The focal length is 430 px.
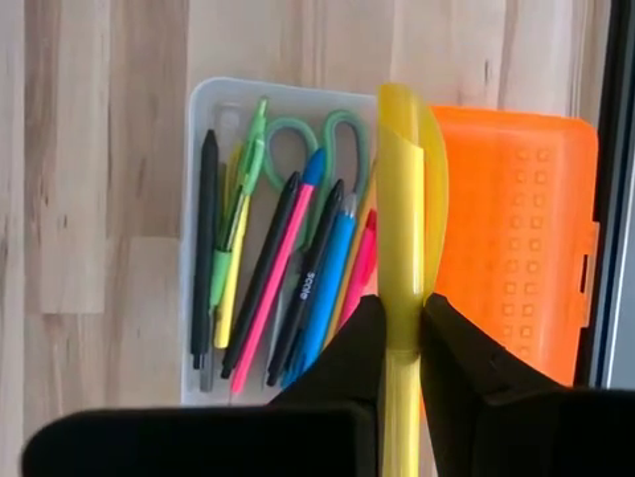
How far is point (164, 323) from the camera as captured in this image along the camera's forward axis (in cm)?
28.9

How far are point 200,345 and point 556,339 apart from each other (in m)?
0.253

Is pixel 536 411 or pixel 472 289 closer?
pixel 536 411

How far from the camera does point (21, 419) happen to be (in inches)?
11.00

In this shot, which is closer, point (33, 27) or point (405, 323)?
point (405, 323)

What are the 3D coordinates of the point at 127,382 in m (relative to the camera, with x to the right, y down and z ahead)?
(-0.123, 0.093, 0.289)

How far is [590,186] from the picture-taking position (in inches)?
11.21

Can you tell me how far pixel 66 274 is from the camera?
0.906 feet

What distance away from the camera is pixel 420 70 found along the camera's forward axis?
0.998ft

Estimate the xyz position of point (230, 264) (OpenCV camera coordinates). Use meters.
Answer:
(-0.053, 0.016, 0.273)

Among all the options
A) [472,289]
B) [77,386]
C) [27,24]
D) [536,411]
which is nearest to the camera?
[536,411]

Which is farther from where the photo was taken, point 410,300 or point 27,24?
point 27,24

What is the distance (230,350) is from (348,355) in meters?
0.226

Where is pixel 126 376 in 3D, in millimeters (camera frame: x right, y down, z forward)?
(-123, 90, 288)

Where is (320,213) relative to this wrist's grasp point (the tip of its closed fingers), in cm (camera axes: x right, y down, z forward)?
(-1.8, -3.5, 17.6)

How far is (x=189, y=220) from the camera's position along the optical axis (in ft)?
0.938

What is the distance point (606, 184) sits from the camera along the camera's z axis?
0.323 metres

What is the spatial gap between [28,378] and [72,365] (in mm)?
25

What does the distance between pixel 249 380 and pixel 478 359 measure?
0.813ft

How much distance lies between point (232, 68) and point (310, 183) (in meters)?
0.090

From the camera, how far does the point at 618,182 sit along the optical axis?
1.063 feet

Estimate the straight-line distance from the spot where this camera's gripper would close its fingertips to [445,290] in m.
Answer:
0.220

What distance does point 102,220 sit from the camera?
277mm

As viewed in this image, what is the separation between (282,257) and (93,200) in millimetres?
120

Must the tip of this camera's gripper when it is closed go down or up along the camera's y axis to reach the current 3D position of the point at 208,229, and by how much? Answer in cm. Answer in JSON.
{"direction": "up", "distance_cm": 2.4}

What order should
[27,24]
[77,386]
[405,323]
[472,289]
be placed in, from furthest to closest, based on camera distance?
[472,289], [77,386], [27,24], [405,323]

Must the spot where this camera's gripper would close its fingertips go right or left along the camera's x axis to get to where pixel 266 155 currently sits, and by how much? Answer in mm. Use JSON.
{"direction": "left", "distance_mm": 52}
